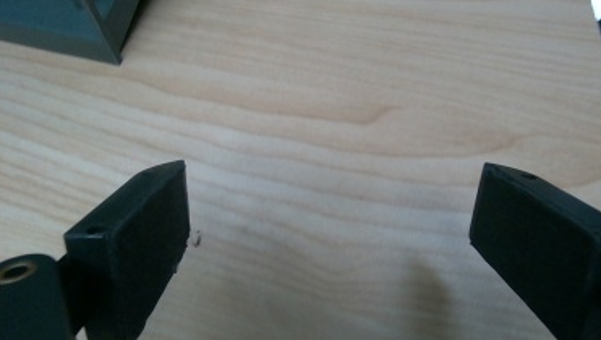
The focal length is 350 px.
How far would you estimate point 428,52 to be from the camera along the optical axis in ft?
0.552

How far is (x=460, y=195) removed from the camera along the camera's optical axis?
12.9 cm

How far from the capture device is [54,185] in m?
0.131

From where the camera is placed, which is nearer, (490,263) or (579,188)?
(490,263)

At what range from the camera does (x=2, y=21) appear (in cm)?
16.1

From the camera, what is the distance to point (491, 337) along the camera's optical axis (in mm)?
104

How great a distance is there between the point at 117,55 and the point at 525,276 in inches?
6.96

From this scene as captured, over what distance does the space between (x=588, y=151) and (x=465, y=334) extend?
9.2 cm

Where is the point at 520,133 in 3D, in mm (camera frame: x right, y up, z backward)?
(89, 15, -143)

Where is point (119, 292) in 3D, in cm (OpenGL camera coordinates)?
(-3.3, -2.2, -6.3)

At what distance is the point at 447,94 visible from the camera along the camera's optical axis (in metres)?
0.154

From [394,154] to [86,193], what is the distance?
118 mm

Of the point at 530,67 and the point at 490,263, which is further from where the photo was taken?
the point at 530,67

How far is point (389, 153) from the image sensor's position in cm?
13.8

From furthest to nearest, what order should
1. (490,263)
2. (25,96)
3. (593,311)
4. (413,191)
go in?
1. (25,96)
2. (413,191)
3. (490,263)
4. (593,311)

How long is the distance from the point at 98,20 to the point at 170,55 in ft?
0.108

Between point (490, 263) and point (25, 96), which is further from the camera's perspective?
point (25, 96)

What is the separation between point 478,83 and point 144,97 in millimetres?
149

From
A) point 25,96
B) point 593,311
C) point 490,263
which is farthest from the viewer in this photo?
point 25,96

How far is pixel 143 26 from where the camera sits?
7.05 inches

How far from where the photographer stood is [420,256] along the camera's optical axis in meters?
0.117

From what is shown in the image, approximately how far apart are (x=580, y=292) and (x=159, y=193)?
0.084m

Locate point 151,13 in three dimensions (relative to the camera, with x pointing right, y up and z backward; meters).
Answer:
(-0.080, 0.084, -0.185)
